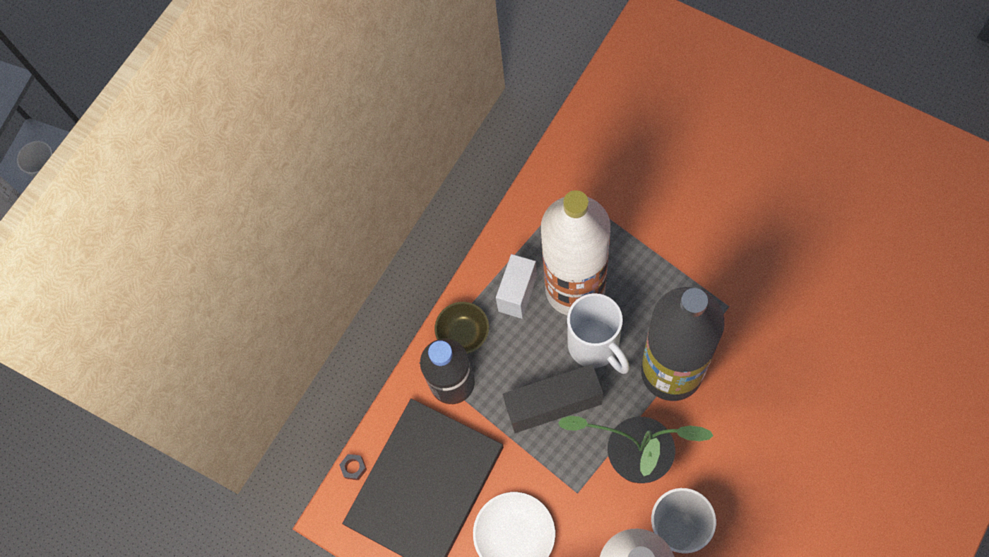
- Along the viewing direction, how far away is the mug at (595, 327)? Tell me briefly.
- Approximately 1.60 metres.
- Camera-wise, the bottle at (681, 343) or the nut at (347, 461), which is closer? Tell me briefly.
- The bottle is nearer the lens.
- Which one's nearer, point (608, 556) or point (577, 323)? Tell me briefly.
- Point (608, 556) is closest.
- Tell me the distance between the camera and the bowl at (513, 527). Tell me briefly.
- I'd say 1.51 metres.
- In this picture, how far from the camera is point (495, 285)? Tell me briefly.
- Close to 1.63 metres.
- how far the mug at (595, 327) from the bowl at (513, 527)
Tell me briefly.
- My estimate is 0.31 metres.
